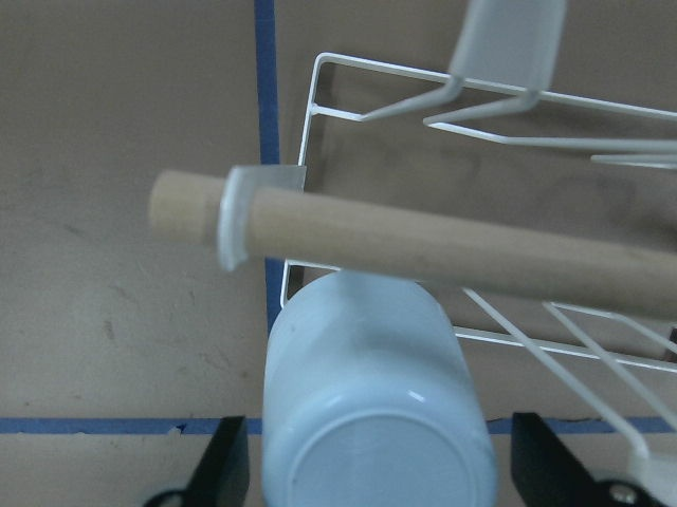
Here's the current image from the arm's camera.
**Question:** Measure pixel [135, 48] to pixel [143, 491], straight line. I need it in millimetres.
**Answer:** 250 millimetres

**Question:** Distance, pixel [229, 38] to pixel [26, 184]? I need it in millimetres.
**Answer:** 134 millimetres

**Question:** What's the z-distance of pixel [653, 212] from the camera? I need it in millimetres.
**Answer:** 261 millimetres

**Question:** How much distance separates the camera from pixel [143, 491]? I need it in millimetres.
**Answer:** 290 millimetres

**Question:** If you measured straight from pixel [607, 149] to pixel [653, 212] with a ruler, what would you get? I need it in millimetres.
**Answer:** 43 millimetres

